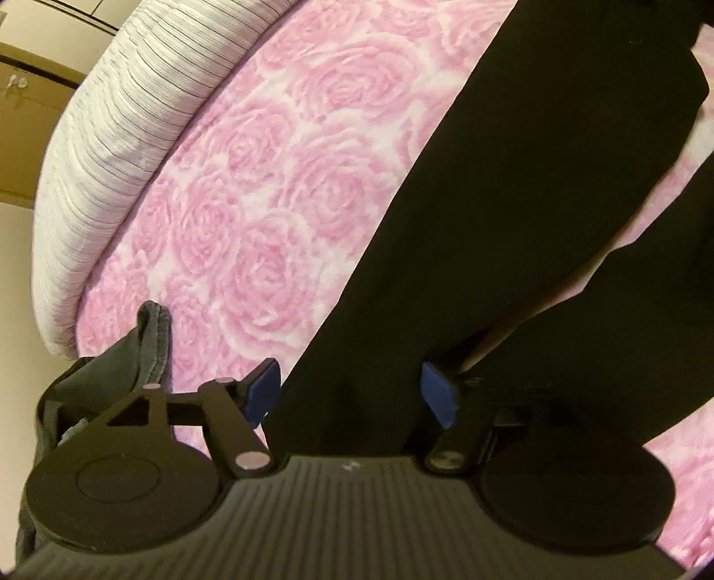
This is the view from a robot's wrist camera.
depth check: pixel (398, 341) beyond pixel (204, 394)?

yes

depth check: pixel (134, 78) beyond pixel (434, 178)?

yes

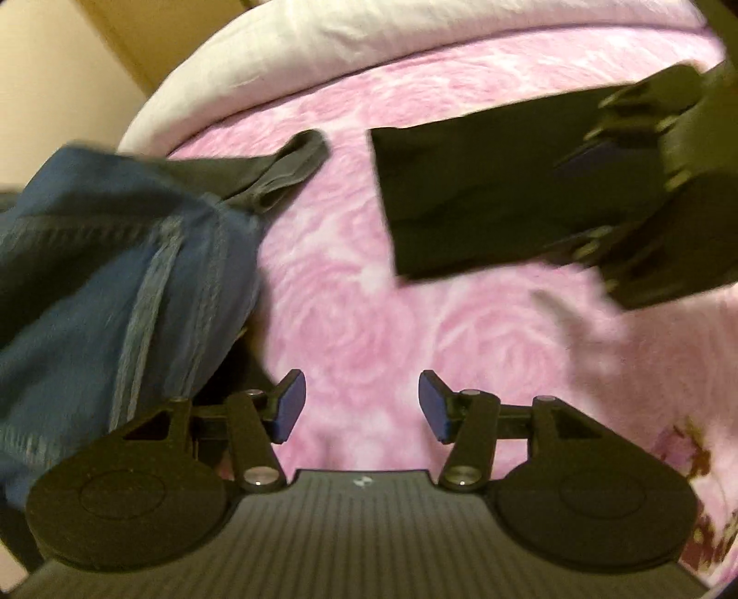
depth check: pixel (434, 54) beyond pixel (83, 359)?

yes

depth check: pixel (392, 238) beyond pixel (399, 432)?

yes

